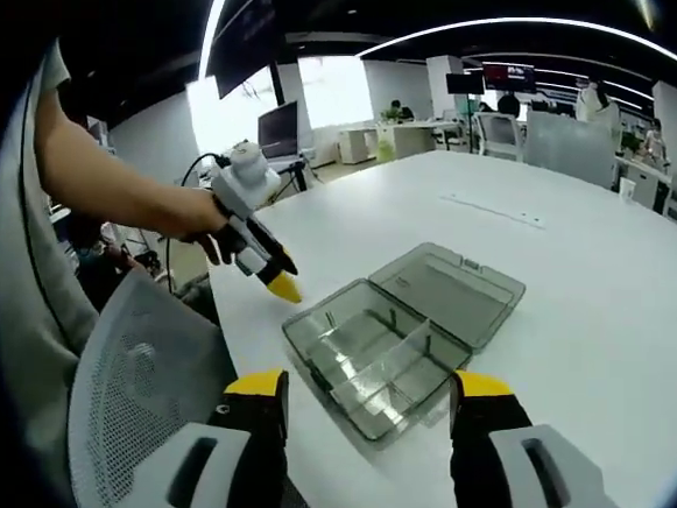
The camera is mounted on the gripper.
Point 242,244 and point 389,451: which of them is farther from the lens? The more distant is point 242,244.
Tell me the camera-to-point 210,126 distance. Around 327 cm.
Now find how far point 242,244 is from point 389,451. They're about 26 cm apart.
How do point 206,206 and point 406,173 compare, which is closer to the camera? Point 206,206, by the look of it.
